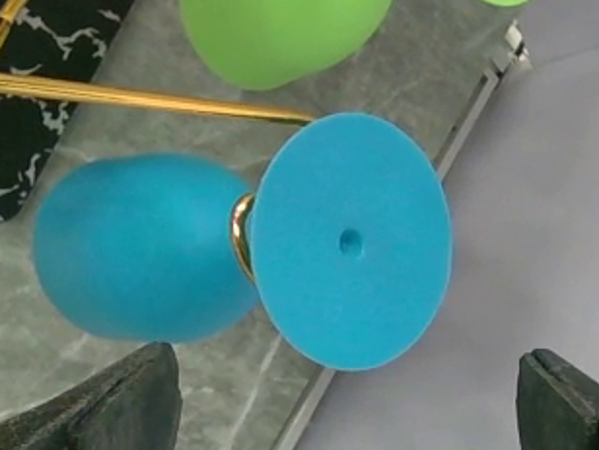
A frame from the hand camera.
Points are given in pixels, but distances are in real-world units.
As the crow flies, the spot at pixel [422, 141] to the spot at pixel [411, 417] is 23.3 centimeters.
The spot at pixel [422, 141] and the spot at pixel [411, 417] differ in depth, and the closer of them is the spot at pixel [411, 417].
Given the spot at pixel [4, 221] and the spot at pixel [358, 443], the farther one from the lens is the spot at pixel [358, 443].
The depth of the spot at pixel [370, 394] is 57.0 centimeters.
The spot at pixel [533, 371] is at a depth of 13.2 centimeters.
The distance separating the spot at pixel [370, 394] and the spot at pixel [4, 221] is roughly 28.1 centimeters.
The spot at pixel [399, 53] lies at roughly 62.8 centimeters from the camera.
